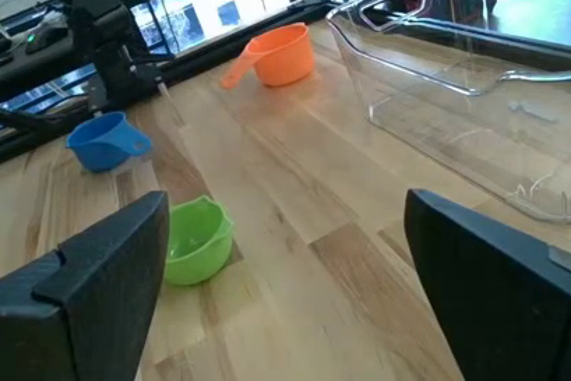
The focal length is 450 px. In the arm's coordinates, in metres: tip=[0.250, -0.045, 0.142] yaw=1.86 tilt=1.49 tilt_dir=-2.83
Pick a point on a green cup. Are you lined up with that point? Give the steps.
Green cup: at (201, 226)
Where the gripper would land if lowered straight down: below the picture
Offset right in the picture ≈ -0.095 m
Offset up in the picture ≈ 0.202 m
Picture right, in the arm's axes = (cos(yaw), sin(yaw)) = (cos(1.86), sin(1.86)) = (-0.285, 0.958)
Picture up, in the arm's axes = (-sin(yaw), cos(yaw)) = (-0.958, -0.285)
Move = offset right * picture right + offset up * picture up = -0.095 * (-0.285, 0.958) + 0.202 * (-0.958, -0.285) = (-0.166, -0.149) m
Target = tip + move = (0.250, -0.045) + (-0.166, -0.149) = (0.084, -0.194) m
Length of the move = sqrt((-0.166)^2 + (-0.149)^2) = 0.223 m
Lined up (within 0.02 m)? 0.223 >= 0.02, so no
